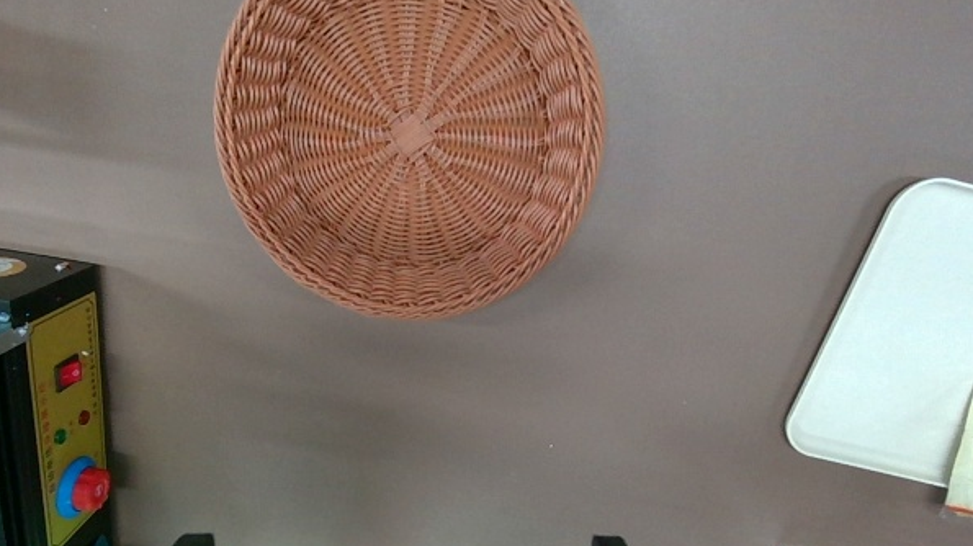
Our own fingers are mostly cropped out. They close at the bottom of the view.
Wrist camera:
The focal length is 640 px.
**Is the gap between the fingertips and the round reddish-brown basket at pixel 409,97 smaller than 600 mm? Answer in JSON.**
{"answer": true}

